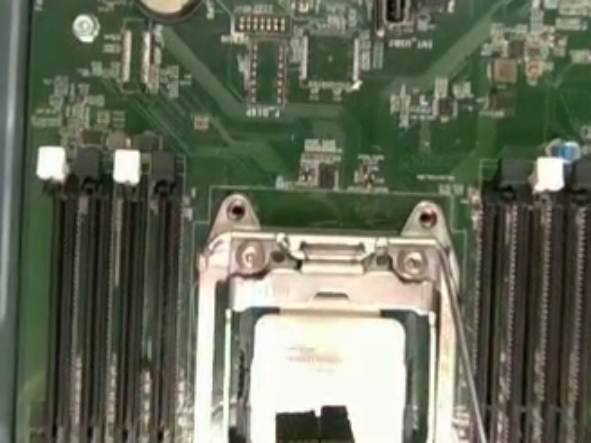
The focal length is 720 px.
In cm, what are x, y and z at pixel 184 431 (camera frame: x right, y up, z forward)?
(-3.2, -6.1, 21.3)

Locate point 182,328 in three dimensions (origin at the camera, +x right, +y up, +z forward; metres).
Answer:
(-0.033, -0.031, 0.211)

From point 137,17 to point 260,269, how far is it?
3.22 inches

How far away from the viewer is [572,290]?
8.27 inches

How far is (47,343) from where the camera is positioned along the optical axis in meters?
0.210

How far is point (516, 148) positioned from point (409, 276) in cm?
4.9

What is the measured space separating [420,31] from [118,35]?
8.9cm

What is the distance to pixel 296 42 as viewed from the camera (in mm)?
206

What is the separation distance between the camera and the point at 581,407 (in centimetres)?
21.3

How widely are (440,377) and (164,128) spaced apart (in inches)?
4.25

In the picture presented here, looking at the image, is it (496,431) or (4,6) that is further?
(496,431)

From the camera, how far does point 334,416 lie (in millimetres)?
153

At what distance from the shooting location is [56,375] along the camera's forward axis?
0.209 metres

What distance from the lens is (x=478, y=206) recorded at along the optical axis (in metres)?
0.211

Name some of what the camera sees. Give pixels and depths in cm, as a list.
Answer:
- cpu cover (323,251): 20.6 cm
- green board (296,99): 20.8 cm

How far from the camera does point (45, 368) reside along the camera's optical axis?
211 millimetres
